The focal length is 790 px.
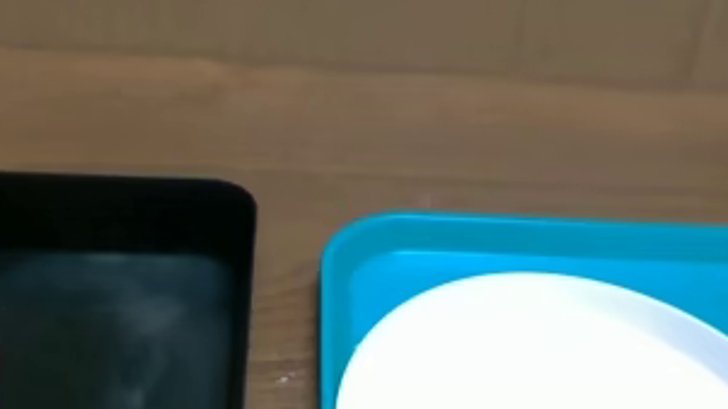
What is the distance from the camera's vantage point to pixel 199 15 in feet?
1.96

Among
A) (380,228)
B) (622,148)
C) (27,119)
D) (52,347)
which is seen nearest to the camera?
(52,347)

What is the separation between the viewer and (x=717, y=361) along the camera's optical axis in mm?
330

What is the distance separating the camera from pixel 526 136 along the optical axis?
541 millimetres

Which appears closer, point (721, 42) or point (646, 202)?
point (646, 202)

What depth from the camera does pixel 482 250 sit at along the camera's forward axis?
0.41 m

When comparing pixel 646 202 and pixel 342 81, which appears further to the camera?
pixel 342 81

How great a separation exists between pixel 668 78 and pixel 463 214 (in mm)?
317

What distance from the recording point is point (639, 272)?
0.41 meters

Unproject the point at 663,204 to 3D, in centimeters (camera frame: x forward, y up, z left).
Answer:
(48.1, 0.0, -18.3)

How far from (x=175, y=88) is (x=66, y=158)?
11.6cm

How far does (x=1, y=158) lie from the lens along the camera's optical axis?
458 mm

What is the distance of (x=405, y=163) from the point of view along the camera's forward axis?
497mm

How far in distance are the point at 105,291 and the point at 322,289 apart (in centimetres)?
10.0

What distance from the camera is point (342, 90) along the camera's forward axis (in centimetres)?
57.7

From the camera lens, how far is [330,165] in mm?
486

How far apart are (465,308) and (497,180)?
0.527 ft

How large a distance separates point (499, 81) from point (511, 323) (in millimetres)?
314

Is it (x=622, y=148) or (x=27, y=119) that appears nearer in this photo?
(x=27, y=119)

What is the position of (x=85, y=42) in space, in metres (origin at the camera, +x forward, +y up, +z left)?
(0.603, 0.126, 0.216)

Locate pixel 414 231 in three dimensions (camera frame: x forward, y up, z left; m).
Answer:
(0.410, -0.013, -0.026)

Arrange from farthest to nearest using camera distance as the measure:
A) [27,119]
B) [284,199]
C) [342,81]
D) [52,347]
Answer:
[342,81]
[27,119]
[284,199]
[52,347]

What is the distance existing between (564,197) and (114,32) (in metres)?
0.36
